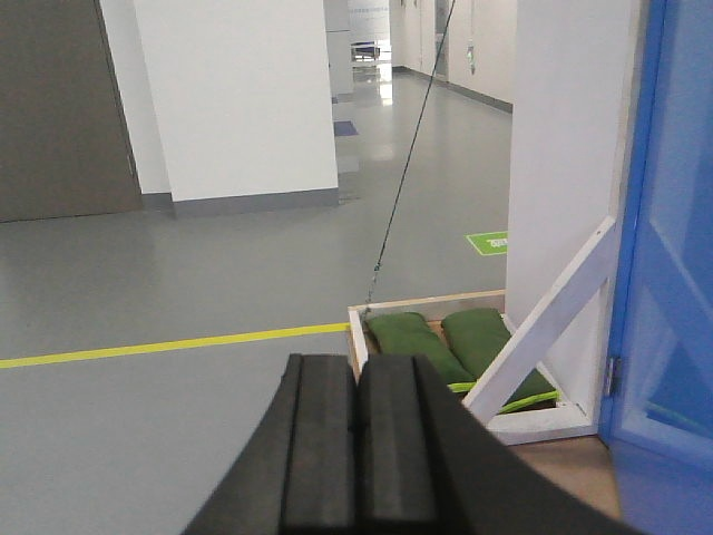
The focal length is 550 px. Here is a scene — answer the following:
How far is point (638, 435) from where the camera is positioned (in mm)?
1165

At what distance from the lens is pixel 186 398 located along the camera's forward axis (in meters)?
1.64

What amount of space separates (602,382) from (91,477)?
1244 mm

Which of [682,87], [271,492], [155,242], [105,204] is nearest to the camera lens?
[271,492]

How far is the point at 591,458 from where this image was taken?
128.2 centimetres

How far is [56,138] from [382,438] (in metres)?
3.67

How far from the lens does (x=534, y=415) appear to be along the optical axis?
1.39 meters

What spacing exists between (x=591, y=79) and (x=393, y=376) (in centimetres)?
124.6

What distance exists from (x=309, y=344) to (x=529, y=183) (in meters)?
0.87

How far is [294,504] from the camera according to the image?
79 mm

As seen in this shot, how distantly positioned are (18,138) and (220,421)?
8.464 ft

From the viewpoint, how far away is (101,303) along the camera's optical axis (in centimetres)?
226.7

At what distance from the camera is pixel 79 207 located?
339.6 cm

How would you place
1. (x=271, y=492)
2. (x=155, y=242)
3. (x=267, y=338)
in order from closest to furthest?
(x=271, y=492)
(x=267, y=338)
(x=155, y=242)

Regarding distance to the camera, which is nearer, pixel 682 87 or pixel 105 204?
pixel 682 87

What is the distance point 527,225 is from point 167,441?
1151mm

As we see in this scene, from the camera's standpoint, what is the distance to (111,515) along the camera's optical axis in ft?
4.12

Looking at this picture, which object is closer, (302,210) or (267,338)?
(267,338)

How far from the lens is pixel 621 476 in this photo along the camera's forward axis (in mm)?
1234

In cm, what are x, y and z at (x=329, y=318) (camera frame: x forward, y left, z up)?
(201.6, 9.3, -24.5)

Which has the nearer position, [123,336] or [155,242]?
[123,336]

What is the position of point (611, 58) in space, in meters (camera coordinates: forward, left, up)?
(1.105, -0.506, 0.382)

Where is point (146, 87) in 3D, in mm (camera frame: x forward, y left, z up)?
(3219, 1200, 944)
